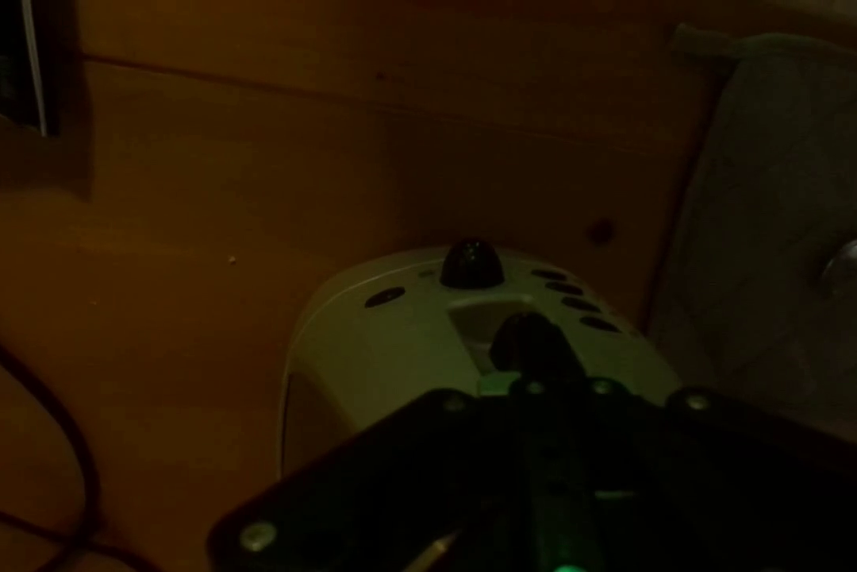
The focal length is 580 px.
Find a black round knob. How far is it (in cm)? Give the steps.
Pixel: (473, 267)
Edge pixels: (443, 264), (501, 264)
Span in the image = 501 - 443 = 58 px
Physical span: about 2.4 cm
Distance = focal length * physical span / span in the image = 580 * 2.4 / 58 = 24.0 cm
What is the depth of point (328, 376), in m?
0.209
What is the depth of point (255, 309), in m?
0.289
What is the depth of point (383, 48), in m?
0.262
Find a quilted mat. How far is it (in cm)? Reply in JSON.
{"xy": [803, 206], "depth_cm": 32.9}
